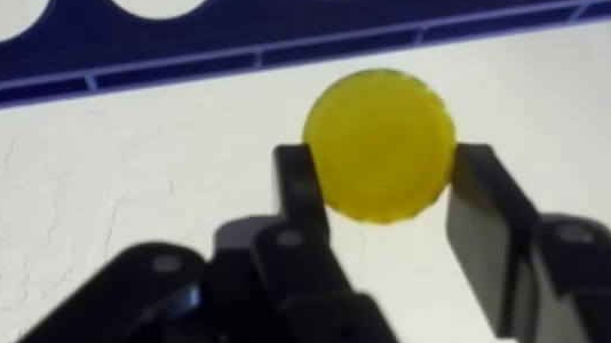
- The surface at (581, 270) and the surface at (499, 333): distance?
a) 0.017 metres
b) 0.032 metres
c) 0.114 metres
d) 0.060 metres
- b
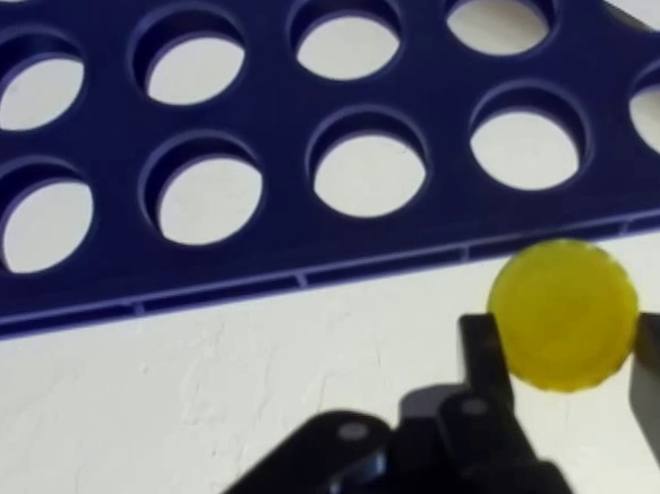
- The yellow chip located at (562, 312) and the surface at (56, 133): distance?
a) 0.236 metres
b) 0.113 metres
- b
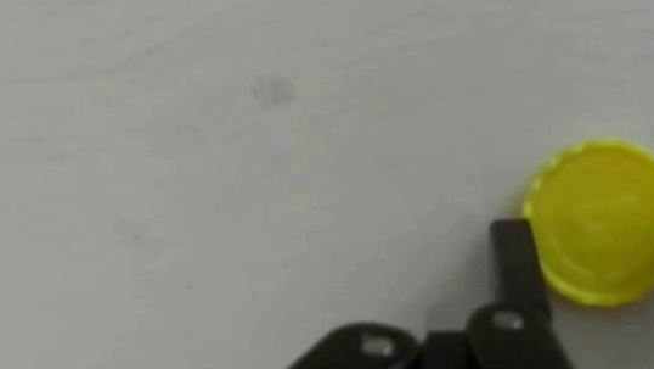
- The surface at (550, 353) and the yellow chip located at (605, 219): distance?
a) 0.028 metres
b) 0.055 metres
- b
